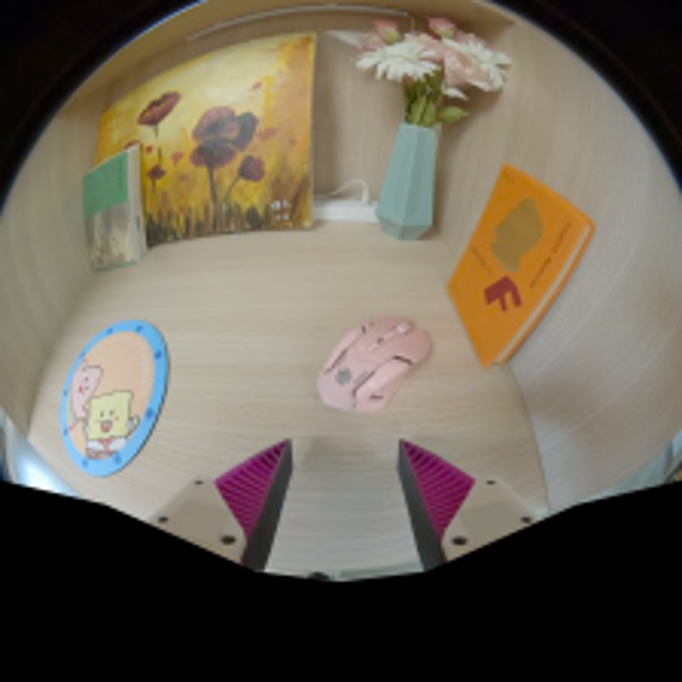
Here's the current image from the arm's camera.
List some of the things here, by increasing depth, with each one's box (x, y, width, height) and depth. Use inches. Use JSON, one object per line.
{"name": "orange book", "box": [448, 164, 146, 201], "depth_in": 7.2}
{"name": "pink computer mouse", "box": [317, 317, 115, 97], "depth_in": 8.5}
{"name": "teal vase", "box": [374, 122, 64, 119], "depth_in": 14.1}
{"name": "white power strip", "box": [314, 198, 64, 24], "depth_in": 17.0}

